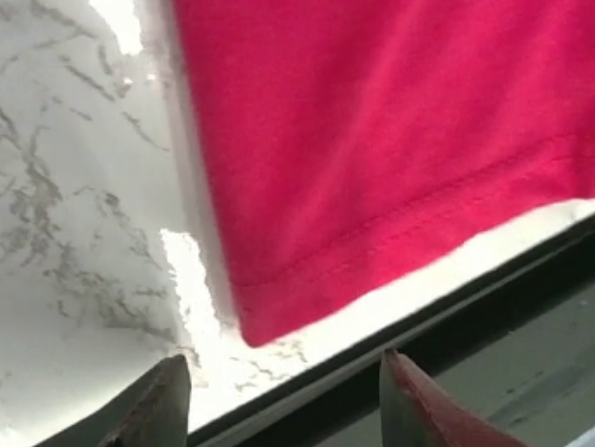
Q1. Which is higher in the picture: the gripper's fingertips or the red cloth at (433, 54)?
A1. In the picture, the red cloth at (433, 54) appears higher than the gripper's fingertips.

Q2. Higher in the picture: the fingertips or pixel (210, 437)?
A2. In the picture, the fingertips appear higher than pixel (210, 437).

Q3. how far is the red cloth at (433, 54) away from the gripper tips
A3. From the end effector fingertips to the red cloth it is 75 millimetres.

